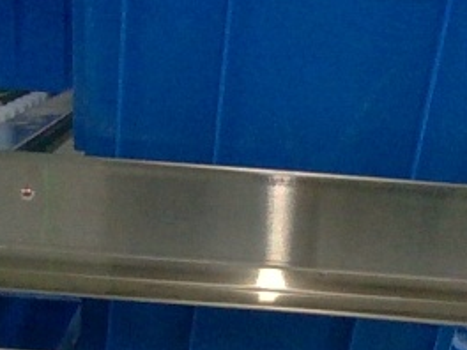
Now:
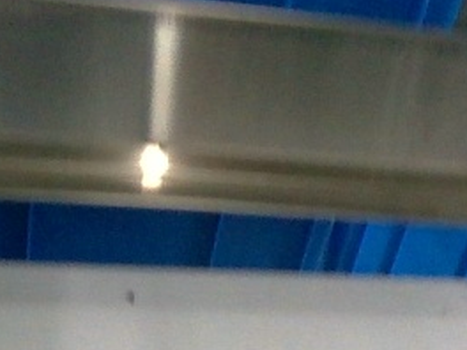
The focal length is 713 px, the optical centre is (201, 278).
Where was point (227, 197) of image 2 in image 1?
[369, 308]
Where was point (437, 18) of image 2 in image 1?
out of view
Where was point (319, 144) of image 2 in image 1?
[437, 269]
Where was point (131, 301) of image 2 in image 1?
out of view
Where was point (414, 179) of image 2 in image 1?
out of view
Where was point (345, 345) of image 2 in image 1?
out of view
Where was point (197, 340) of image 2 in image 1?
out of view
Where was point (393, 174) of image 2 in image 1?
out of view
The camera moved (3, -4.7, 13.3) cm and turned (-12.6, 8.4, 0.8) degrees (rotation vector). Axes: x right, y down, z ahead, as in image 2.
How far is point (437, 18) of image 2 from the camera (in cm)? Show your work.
Match in image 1: out of view, so can't triangulate
Depth by eye ≈ 33.4 cm
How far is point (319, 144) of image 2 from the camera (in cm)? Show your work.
Match in image 1: (437, 269)
Lens distortion: small
Corrected for the turn = (437, 269) rotated by (12.6, -8.4, -0.8) degrees = (329, 110)
Shift in y = 110 − 144 = -34 px
Pixels from centre = 110 − 278 = -168 px
Depth = (focal length × move down − pixels from centre × move ahead) / shift = (713 × (-4.7) − (-168) × 13.3) / (-34) = (-3351.1 − (-2234.4)) / (-34) = -1116.7 / (-34) = 32.8 cm
